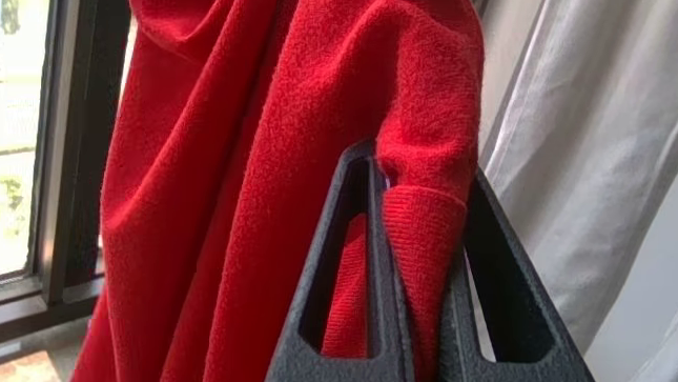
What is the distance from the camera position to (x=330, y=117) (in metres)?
0.148

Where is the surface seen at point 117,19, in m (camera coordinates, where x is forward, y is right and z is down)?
(0.758, -0.245, -0.190)

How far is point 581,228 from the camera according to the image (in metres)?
0.721

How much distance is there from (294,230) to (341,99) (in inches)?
1.19

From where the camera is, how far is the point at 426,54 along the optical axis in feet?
0.436

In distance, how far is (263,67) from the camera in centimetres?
17.7

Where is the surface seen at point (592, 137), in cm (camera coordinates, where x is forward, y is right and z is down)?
(71.6, 26.5, -5.7)

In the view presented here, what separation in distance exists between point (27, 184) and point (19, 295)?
134 mm

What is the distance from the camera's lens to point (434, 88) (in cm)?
12.9

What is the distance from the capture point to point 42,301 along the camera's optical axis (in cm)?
83.0

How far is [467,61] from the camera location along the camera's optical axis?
0.133 meters

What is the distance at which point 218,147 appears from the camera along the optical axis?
0.176 meters

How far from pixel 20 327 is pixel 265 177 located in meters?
0.754

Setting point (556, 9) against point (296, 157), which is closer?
point (296, 157)

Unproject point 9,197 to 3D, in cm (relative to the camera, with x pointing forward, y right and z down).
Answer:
(80.0, -38.2, 0.7)

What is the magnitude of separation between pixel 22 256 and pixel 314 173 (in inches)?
31.77

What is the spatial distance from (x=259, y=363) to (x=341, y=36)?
0.244 ft

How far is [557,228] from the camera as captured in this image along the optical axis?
0.744 m

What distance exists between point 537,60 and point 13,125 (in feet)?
1.901

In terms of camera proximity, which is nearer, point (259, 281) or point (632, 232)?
point (259, 281)
